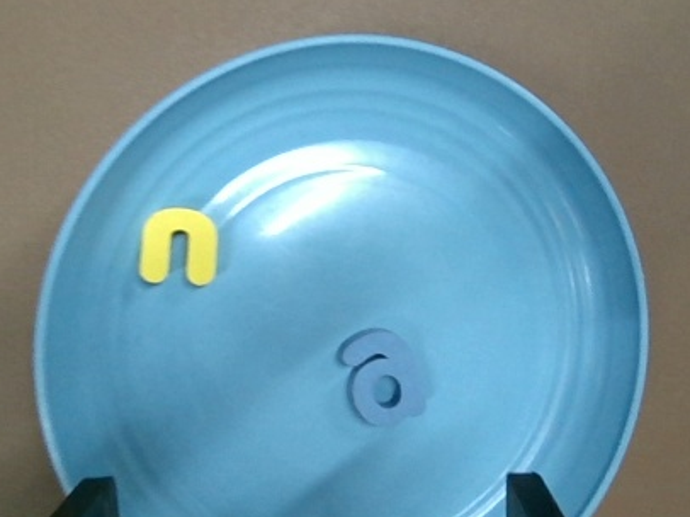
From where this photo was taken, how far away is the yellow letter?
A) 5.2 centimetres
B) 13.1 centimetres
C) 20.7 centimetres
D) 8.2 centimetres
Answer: C) 20.7 centimetres
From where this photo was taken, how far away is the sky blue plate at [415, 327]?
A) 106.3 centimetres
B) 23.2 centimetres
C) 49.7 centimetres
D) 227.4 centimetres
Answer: B) 23.2 centimetres
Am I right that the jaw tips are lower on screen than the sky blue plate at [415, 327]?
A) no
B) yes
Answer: B) yes
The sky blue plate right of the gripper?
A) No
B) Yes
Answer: B) Yes
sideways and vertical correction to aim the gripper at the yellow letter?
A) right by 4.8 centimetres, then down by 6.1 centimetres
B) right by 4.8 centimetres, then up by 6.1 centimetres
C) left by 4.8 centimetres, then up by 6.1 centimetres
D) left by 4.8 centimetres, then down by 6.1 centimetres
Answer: C) left by 4.8 centimetres, then up by 6.1 centimetres
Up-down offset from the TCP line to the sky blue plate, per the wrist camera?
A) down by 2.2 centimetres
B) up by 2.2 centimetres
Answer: B) up by 2.2 centimetres
